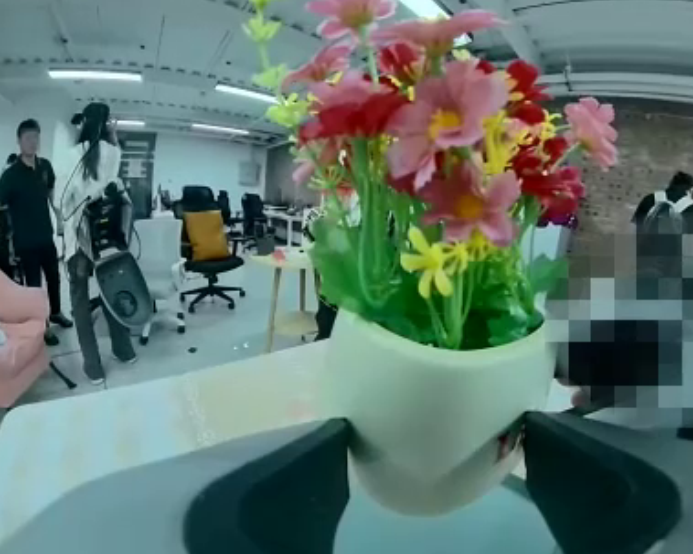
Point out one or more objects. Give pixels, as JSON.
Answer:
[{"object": "pot", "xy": [434, 403]}]

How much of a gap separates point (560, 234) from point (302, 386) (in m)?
2.30

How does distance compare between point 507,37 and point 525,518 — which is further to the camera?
point 507,37

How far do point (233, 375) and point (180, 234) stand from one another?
235.7 centimetres

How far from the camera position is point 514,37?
1641mm

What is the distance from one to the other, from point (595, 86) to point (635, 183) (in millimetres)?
996

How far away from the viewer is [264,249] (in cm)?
168.0

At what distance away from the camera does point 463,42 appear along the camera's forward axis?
5.502ft

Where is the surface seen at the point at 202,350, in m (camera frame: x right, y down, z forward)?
(-1.065, 0.512, 1.986)

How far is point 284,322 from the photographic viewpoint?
6.184 feet

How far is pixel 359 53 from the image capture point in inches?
112.90

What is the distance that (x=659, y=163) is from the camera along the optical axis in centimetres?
130.9

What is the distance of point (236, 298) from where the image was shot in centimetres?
298.5

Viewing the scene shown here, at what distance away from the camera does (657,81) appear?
1.00 meters

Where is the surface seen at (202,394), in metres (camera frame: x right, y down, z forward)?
(-0.205, 0.156, 0.366)

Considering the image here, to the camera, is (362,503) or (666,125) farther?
(666,125)

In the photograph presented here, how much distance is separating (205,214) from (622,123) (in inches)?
164.66

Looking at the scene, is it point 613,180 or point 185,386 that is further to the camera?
point 613,180
